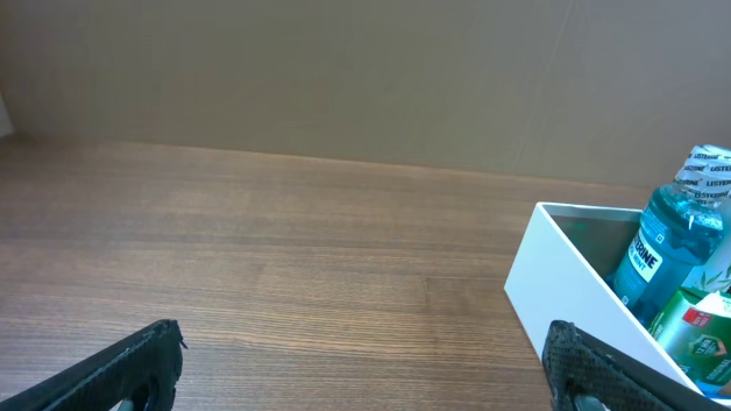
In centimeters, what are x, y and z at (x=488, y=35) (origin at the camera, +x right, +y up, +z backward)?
(17.4, 24.1, -53.3)

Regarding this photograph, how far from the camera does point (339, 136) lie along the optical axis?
2.002ft

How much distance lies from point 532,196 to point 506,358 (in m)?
0.334

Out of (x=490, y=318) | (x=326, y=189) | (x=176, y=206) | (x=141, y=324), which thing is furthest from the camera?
(x=326, y=189)

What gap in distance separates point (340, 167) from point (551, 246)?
0.367m

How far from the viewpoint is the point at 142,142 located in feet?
2.020

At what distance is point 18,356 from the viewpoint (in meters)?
0.265

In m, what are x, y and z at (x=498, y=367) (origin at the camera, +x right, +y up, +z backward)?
(0.106, -0.128, -0.298)

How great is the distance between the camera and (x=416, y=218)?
48.5cm

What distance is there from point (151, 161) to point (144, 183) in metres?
0.075

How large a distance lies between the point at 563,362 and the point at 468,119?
0.549 m

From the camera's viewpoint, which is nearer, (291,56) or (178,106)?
(291,56)

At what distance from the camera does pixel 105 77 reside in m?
0.565

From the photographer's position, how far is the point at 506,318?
34.7 cm

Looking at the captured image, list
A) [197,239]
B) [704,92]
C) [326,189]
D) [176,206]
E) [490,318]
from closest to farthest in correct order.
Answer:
[490,318], [197,239], [176,206], [326,189], [704,92]

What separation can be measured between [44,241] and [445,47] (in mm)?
537

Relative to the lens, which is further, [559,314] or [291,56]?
[291,56]

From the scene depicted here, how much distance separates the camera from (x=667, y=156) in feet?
2.048

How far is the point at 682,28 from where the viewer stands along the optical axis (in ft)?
1.722

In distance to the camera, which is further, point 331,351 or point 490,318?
point 490,318

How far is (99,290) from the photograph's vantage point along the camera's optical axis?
0.327m

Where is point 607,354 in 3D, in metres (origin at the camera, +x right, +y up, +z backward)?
(0.047, -0.029, -0.073)

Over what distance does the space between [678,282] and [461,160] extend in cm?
38.3
